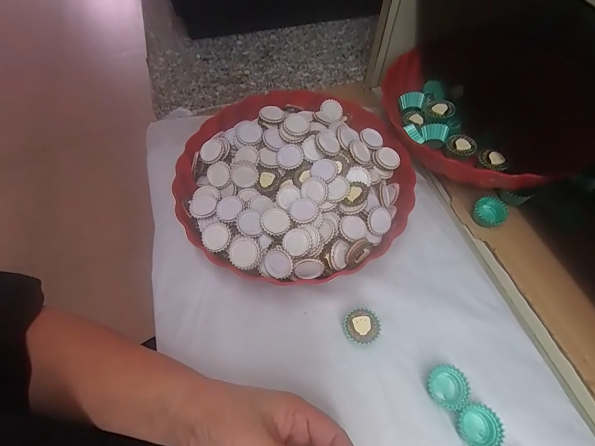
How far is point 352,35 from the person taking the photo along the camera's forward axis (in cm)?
53.3

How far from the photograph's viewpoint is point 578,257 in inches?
13.15

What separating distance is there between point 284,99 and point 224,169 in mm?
124

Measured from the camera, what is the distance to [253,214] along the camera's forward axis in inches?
12.14

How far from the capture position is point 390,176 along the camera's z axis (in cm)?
35.7

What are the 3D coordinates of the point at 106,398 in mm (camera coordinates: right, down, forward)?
(-149, 137, 252)

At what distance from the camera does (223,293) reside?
0.319 m

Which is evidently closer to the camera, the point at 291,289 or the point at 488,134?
the point at 291,289

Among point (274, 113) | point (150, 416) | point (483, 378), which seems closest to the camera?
point (150, 416)

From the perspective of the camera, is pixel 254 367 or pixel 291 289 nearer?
pixel 254 367

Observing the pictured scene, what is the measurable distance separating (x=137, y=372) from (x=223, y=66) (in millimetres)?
435

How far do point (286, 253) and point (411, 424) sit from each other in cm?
17.4

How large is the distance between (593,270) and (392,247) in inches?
7.97

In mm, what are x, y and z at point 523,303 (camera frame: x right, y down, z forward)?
(216, 77, 308)

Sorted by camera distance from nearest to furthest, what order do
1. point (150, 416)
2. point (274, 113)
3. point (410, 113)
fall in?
point (150, 416) < point (274, 113) < point (410, 113)

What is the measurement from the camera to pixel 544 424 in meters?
0.258

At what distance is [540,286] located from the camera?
31.6 cm

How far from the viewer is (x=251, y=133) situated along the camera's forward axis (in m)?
0.343

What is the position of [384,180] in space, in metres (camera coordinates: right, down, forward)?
(0.096, -0.047, 0.356)

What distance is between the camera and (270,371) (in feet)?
0.914

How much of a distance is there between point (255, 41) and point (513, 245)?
1.548ft

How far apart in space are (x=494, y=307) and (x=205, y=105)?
431 mm

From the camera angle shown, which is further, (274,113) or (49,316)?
(274,113)
